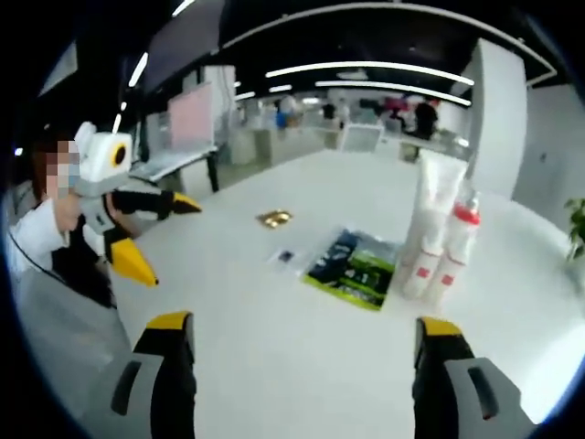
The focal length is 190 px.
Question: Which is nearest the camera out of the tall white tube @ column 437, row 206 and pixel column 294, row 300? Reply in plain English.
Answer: Checking the tall white tube @ column 437, row 206 against pixel column 294, row 300, the one with less depth is the tall white tube @ column 437, row 206.

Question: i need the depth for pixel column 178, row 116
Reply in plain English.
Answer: The image puts pixel column 178, row 116 at a depth of 572 mm.

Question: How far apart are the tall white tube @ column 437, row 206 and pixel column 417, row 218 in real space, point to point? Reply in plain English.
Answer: Between the tall white tube @ column 437, row 206 and pixel column 417, row 218, the distance is 32 mm.

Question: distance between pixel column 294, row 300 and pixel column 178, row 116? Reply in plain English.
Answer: The direct distance between pixel column 294, row 300 and pixel column 178, row 116 works out to 812 mm.

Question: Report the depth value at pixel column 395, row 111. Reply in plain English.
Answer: From the viewpoint of this photo, pixel column 395, row 111 is 3777 mm away.

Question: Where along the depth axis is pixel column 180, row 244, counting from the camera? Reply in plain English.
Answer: The z-distance from the camera to pixel column 180, row 244 is 351 mm.

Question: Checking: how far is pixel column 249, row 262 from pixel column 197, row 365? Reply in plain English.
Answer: Going straight from pixel column 249, row 262 to pixel column 197, row 365 covers 186 mm.

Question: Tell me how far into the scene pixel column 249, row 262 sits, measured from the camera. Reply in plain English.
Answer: From the lens, pixel column 249, row 262 is about 310 mm away.

